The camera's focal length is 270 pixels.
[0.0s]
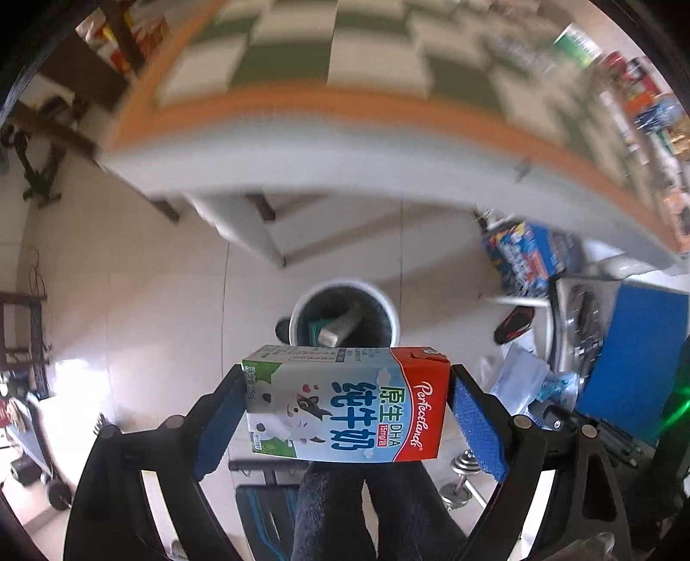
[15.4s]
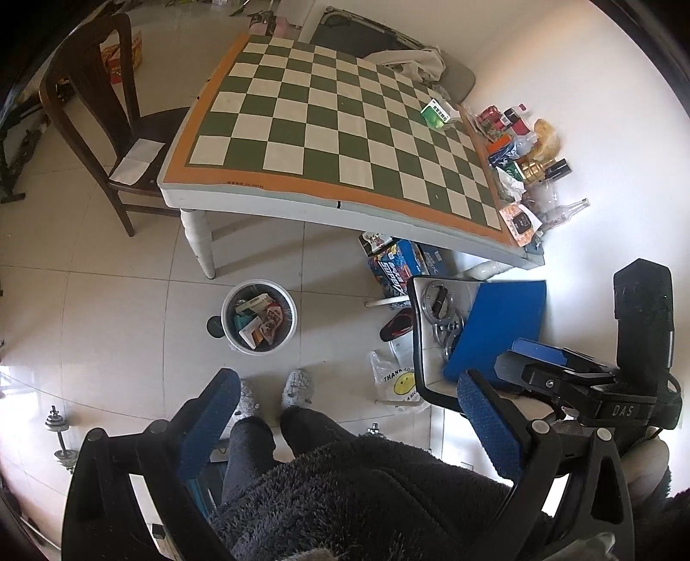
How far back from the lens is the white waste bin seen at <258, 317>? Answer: about 89.5 cm
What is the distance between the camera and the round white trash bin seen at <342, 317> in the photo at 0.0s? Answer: about 69.9 cm
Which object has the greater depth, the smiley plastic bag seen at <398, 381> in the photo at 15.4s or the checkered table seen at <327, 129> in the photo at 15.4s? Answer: the smiley plastic bag
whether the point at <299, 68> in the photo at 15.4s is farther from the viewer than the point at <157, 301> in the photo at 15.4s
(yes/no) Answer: no
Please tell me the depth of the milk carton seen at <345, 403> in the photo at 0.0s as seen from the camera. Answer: about 9.9 cm
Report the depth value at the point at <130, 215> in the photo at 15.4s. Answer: about 87.7 cm
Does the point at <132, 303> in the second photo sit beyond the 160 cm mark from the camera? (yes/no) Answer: no
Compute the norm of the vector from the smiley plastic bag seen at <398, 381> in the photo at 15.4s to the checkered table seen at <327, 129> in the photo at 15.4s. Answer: about 103.1 cm
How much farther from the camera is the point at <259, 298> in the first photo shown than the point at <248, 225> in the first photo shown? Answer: about 42.9 cm
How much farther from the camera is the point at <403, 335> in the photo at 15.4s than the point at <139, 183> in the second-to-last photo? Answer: 113.3 cm
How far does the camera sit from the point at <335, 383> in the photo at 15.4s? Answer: about 112.4 cm
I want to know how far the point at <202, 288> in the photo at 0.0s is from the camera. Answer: about 81.0 cm
